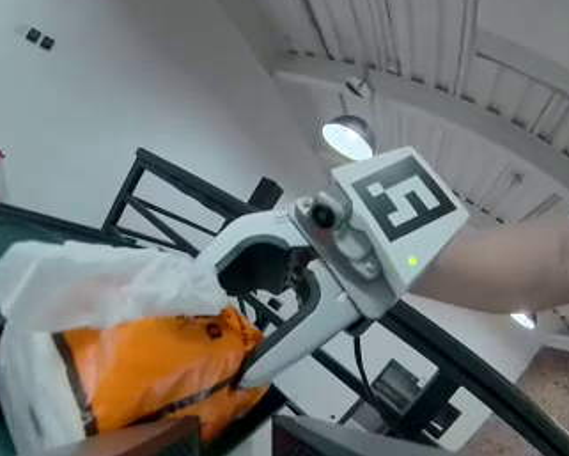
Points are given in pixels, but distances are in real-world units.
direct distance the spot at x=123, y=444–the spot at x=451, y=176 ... 3.4m.
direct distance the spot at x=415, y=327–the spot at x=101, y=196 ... 2.2m.
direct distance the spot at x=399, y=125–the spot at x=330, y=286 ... 2.9m.
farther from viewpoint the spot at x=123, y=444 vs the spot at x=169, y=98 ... The spot at x=169, y=98.
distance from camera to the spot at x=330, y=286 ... 0.2m.
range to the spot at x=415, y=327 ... 0.5m.
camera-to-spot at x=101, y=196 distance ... 1.9m.
